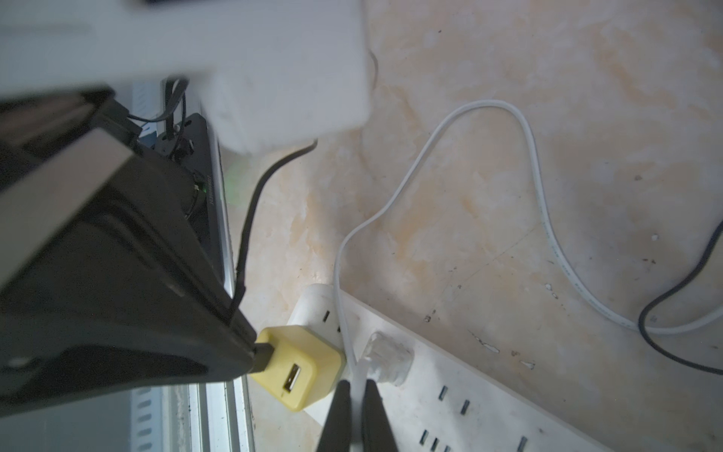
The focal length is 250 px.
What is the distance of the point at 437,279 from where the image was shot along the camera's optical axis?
0.181 meters

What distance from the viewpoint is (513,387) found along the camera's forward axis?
0.507ft

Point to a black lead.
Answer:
(250, 219)

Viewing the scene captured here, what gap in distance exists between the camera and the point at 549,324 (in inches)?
6.12

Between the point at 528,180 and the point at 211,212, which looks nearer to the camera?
the point at 528,180

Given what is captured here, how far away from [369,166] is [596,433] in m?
0.213

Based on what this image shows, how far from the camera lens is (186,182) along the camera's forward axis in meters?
0.241

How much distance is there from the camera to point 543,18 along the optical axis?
0.650ft

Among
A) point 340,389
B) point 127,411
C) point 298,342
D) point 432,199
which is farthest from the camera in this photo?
point 127,411

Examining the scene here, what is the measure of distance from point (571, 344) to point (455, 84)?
0.191 meters

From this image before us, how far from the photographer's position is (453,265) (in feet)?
0.589

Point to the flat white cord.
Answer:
(489,102)

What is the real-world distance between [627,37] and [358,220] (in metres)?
0.225

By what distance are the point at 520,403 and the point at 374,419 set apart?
10.1 cm

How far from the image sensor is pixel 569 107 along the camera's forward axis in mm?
179

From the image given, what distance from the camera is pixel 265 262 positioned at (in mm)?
228

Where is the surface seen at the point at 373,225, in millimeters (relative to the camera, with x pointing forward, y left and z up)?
(204, -13, 8)

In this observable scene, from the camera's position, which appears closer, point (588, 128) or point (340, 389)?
point (340, 389)

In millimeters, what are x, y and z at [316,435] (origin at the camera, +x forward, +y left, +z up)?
(184, 30, -135)
